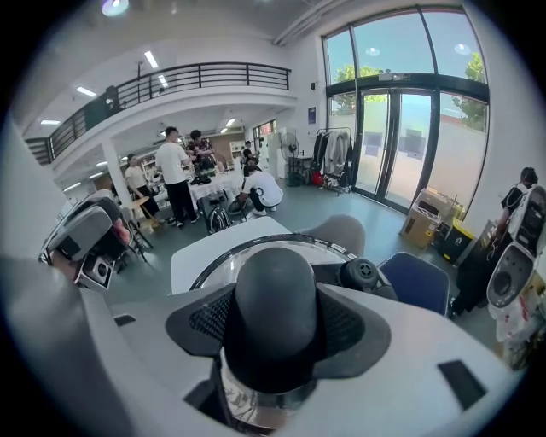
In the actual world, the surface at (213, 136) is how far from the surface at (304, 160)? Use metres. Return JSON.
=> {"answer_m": 5.37}
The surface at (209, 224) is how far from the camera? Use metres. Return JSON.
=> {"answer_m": 2.04}
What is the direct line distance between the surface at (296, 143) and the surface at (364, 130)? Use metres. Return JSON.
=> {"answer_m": 2.53}
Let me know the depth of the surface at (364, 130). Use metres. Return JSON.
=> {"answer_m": 2.57}
